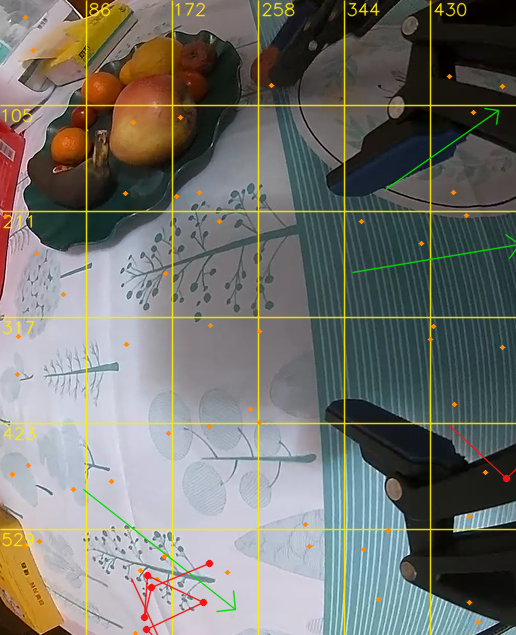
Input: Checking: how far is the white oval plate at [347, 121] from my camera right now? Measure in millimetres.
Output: Close to 173 mm.
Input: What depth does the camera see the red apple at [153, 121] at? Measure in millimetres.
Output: 155 mm from the camera.
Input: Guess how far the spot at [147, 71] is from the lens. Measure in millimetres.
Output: 190 mm or so.
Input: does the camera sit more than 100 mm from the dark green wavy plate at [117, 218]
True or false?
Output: true
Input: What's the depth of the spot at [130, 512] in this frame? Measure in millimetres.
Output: It's about 184 mm away.
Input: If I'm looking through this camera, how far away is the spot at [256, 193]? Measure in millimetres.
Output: Estimated at 185 mm.
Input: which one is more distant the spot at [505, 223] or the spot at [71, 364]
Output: The spot at [71, 364] is the farther one.
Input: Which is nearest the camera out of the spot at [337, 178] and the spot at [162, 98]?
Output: The spot at [337, 178], by the look of it.
